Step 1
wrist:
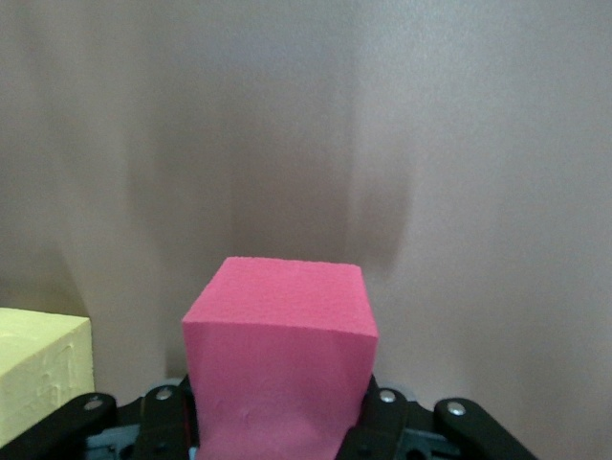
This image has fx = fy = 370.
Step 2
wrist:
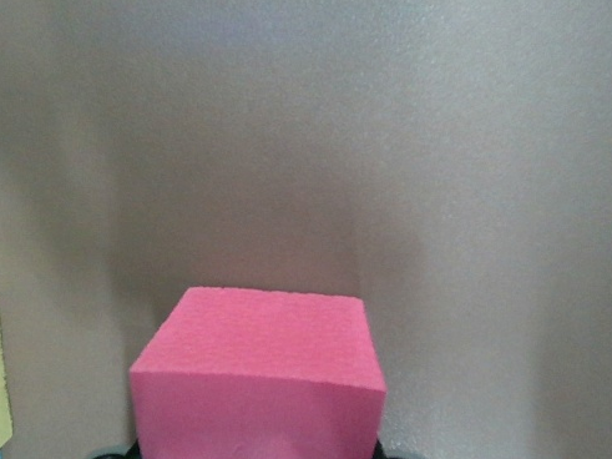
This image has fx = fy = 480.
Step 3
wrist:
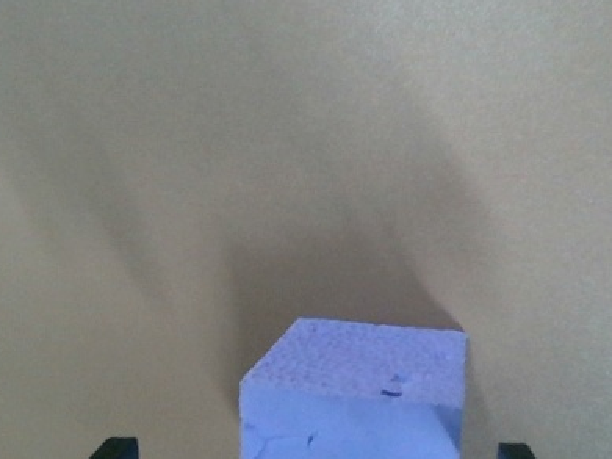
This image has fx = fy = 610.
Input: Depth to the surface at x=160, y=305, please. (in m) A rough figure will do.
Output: roughly 0.23 meters
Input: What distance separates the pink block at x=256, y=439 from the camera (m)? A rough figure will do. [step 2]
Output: roughly 0.11 meters
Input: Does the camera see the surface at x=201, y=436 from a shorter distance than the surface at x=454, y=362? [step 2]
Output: yep
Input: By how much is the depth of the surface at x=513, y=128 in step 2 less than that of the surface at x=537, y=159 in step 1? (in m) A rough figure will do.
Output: 0.02 meters
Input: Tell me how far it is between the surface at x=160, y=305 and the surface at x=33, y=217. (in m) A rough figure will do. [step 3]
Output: roughly 0.06 meters
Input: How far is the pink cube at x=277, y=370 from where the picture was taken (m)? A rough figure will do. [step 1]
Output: roughly 0.11 meters
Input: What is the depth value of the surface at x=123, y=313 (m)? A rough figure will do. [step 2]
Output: roughly 0.17 meters
